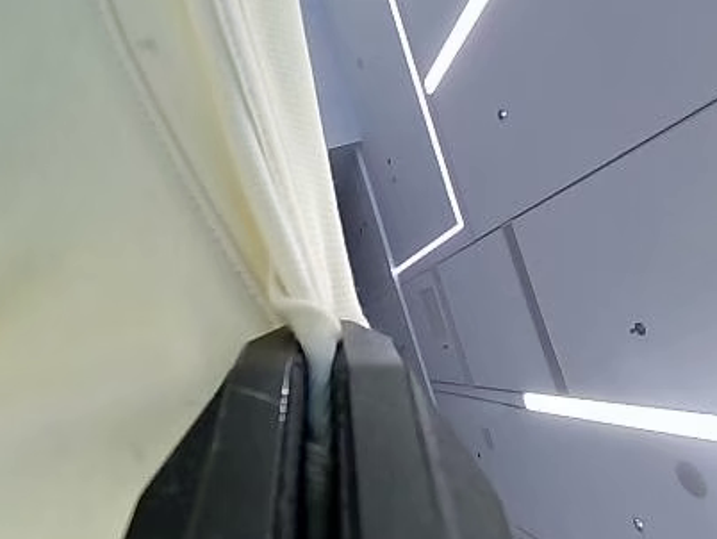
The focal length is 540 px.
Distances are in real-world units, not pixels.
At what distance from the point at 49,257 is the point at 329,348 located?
0.202ft

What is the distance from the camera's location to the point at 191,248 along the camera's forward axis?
10.0cm

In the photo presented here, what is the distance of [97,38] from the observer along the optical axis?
0.104 metres

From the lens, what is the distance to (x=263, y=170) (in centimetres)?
8.5

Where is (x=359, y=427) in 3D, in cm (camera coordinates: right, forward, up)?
(0.0, 6.4, -1.9)

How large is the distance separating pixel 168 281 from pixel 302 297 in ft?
0.105

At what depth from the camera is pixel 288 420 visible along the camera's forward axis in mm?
67

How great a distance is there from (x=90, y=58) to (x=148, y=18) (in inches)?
0.58

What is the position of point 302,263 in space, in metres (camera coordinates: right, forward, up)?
(-0.009, 0.085, 0.001)

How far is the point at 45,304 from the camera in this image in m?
0.102

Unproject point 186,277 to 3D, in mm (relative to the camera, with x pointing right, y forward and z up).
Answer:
(-33, 100, -2)

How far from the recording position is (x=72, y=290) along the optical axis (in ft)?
0.335

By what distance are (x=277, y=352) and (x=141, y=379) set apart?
0.037 m

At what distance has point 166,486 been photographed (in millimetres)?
61

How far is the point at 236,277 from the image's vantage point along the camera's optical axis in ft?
0.319

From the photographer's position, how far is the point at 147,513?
0.059 m
